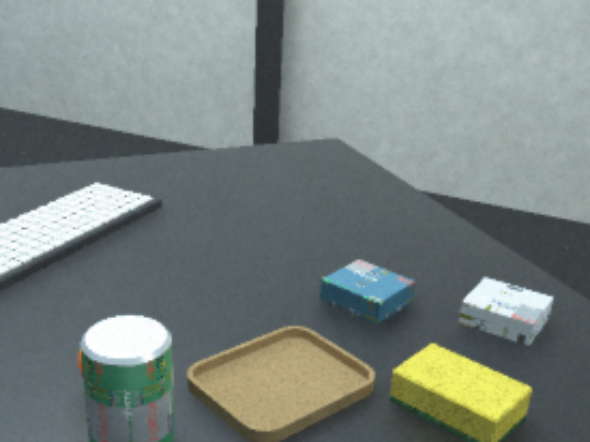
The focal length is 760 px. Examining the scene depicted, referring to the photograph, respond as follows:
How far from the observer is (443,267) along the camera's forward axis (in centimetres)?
102.0

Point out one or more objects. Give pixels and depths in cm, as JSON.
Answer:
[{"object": "sponge", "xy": [460, 395], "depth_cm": 69.3}, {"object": "can", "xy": [129, 389], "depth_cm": 59.7}]

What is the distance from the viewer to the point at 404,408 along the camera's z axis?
0.730 m

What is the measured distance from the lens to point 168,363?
619 mm

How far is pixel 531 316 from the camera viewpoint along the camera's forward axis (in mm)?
851

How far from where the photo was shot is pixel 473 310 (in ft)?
2.854
